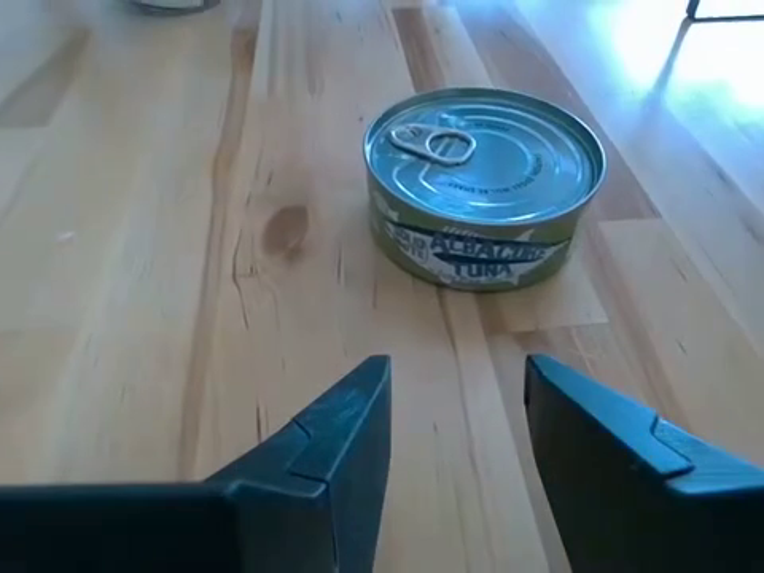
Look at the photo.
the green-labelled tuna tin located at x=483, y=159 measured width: 8 centimetres
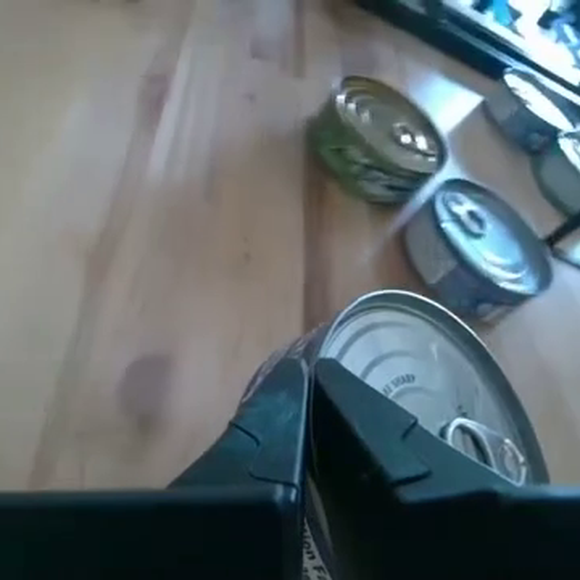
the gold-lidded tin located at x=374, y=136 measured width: 7 centimetres
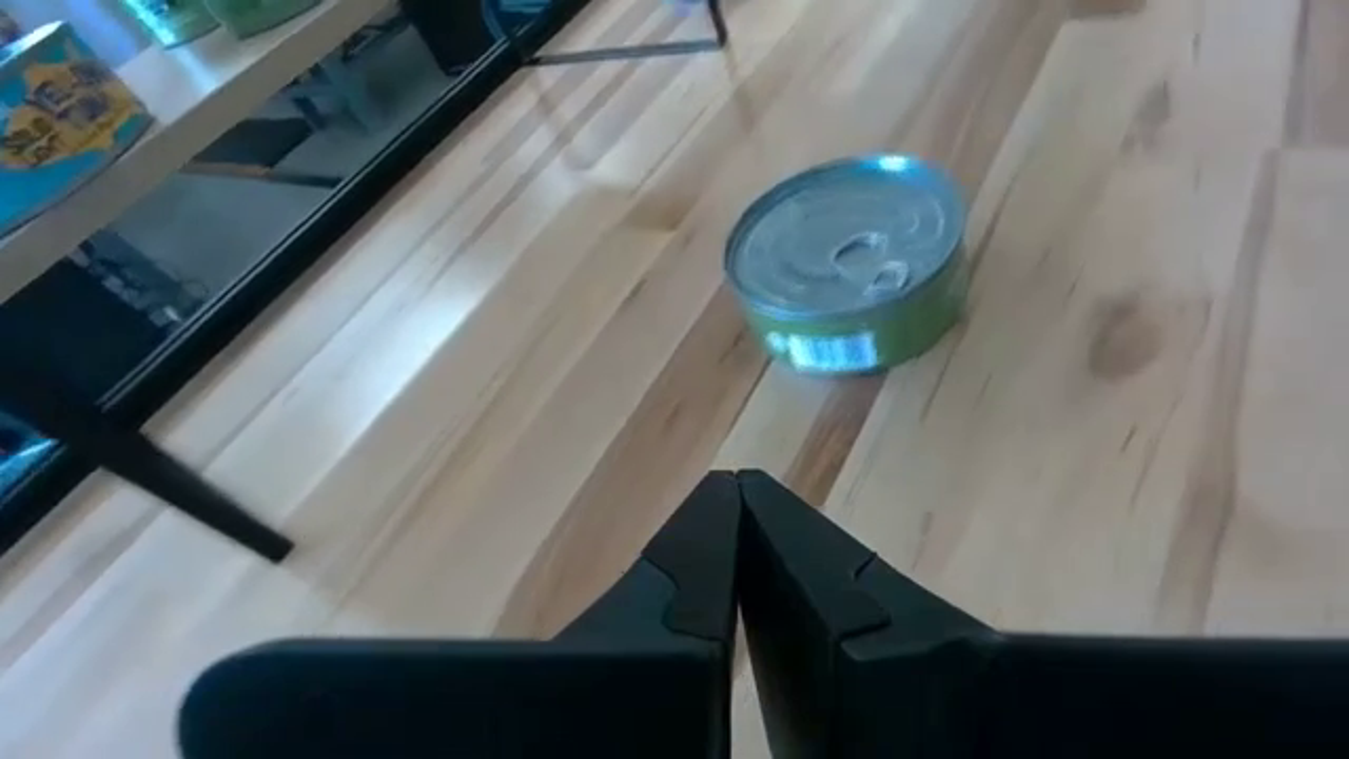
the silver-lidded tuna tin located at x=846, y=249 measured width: 8 centimetres
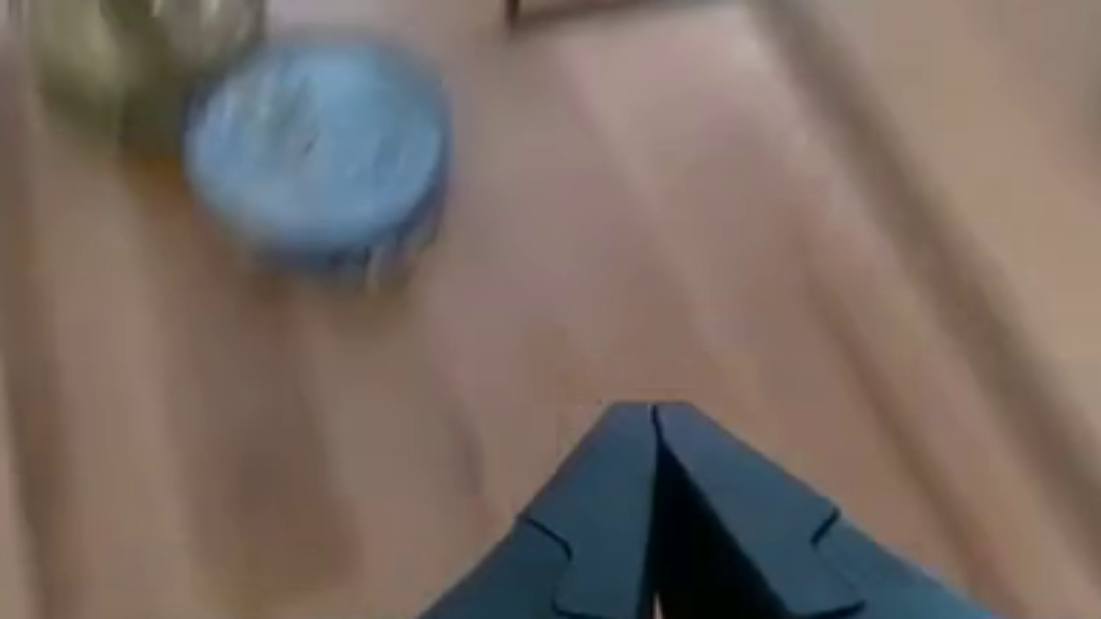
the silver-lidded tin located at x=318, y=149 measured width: 8 centimetres
